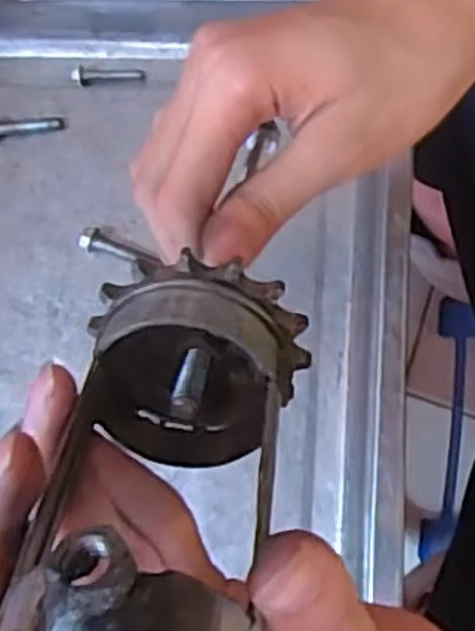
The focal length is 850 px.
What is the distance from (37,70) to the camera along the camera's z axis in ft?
1.62

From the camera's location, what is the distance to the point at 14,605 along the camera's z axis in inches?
5.84

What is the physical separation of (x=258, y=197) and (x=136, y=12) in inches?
9.45

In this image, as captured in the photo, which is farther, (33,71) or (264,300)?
(33,71)

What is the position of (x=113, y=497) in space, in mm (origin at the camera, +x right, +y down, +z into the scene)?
(-28, 41, 203)

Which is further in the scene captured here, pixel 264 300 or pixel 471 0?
pixel 471 0

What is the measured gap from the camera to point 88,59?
1.577 feet

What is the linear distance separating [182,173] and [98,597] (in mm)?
141

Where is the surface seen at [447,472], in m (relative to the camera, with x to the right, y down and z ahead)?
(0.207, 0.152, 0.846)

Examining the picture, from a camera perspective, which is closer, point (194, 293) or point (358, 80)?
point (194, 293)

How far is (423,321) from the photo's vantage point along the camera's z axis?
867 mm

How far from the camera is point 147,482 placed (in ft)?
0.69

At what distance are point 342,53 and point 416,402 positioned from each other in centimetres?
64.7

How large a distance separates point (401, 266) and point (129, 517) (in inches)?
9.07

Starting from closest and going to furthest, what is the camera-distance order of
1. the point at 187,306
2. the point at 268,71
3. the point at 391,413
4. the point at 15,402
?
the point at 187,306, the point at 268,71, the point at 391,413, the point at 15,402

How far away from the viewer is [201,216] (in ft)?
0.83

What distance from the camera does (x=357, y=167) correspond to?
0.838 ft

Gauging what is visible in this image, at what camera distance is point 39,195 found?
47.8 cm

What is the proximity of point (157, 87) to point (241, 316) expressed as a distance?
0.30 m

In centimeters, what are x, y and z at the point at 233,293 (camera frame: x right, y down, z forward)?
(-0.1, -0.6, 20.8)

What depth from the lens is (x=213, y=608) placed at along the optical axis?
0.477 feet

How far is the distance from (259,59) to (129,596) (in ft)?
0.52

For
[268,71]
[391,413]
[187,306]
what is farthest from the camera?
[391,413]
